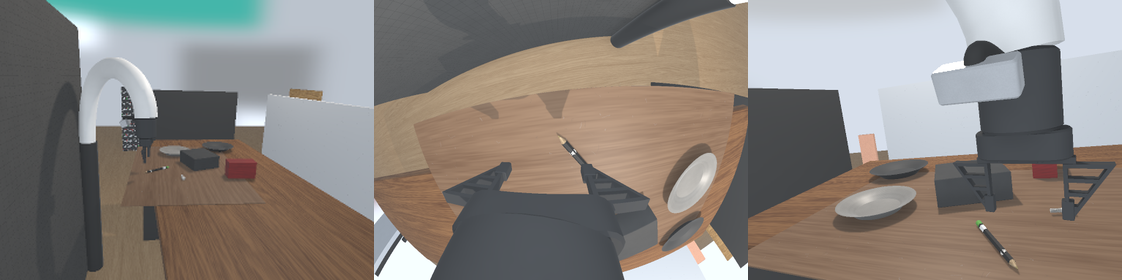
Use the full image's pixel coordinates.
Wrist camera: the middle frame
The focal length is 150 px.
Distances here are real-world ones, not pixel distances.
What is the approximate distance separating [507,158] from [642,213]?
8.87 inches

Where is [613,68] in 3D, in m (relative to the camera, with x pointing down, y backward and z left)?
(-0.407, -0.768, -0.298)

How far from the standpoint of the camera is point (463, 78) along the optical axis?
2.488 feet

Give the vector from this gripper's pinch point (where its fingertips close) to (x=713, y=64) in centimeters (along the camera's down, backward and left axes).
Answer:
(-65.6, -57.6, -129.5)

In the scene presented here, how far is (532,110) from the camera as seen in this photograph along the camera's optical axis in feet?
0.550

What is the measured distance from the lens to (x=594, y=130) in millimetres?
178

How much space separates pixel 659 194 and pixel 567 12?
54.4 cm

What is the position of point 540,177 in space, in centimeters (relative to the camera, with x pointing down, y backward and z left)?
(5.2, -20.1, 2.7)

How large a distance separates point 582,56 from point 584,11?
15.14 inches

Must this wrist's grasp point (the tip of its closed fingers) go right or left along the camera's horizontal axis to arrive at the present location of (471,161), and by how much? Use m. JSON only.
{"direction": "left", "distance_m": 0.114}

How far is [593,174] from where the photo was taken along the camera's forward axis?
0.371ft

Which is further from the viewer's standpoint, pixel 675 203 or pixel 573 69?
pixel 573 69

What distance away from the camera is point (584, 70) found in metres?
0.773

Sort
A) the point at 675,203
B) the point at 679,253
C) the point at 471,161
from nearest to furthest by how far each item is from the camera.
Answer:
1. the point at 471,161
2. the point at 675,203
3. the point at 679,253

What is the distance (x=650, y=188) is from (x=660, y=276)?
24.86 inches

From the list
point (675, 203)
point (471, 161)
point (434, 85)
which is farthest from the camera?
point (434, 85)

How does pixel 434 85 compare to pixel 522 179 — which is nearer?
pixel 522 179

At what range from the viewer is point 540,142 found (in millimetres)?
182

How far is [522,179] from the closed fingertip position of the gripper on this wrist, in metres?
0.087

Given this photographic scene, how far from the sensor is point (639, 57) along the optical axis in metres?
0.738

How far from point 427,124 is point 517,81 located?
27.21 inches

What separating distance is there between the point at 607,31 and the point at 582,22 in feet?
0.719

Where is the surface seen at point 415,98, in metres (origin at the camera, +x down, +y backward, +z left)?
(-0.325, -0.766, 1.132)

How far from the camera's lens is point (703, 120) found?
0.573ft

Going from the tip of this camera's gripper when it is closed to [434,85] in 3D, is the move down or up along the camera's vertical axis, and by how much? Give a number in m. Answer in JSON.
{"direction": "up", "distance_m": 0.372}

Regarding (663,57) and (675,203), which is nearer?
(675,203)

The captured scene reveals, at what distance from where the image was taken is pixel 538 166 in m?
0.193
